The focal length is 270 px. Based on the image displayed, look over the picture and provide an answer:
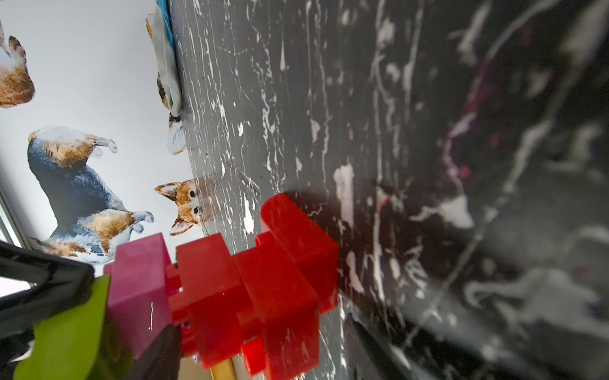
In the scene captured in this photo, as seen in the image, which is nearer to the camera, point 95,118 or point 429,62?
point 429,62

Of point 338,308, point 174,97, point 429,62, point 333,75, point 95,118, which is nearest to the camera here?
point 429,62

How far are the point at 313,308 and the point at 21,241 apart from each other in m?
0.758

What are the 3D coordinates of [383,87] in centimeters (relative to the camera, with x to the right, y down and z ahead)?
(1.9, -2.3, 6.8)

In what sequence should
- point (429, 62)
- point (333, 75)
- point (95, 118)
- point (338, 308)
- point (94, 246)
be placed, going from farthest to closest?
point (94, 246) → point (95, 118) → point (338, 308) → point (333, 75) → point (429, 62)

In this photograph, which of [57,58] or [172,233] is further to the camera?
[172,233]

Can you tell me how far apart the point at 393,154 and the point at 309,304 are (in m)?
0.050

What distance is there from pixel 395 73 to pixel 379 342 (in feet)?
0.262

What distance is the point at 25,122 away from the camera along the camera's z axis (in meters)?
0.469

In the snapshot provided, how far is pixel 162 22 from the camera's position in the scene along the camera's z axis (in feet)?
1.244

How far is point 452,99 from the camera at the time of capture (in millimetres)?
55

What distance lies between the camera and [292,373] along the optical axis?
9.4 centimetres

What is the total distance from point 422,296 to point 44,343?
0.109 metres

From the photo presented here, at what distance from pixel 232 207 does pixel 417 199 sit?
227 mm

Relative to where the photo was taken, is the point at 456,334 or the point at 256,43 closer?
the point at 456,334

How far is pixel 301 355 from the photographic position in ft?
0.304

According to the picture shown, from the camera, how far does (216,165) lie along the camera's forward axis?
0.297 m

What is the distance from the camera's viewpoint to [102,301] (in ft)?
0.269

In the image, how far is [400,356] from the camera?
0.088 meters

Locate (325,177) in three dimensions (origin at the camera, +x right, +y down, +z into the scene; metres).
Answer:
(0.007, -0.004, 0.101)

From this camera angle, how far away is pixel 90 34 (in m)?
0.485

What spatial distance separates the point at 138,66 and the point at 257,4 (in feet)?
1.915

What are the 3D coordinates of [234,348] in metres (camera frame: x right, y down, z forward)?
(-0.025, 0.052, 0.091)
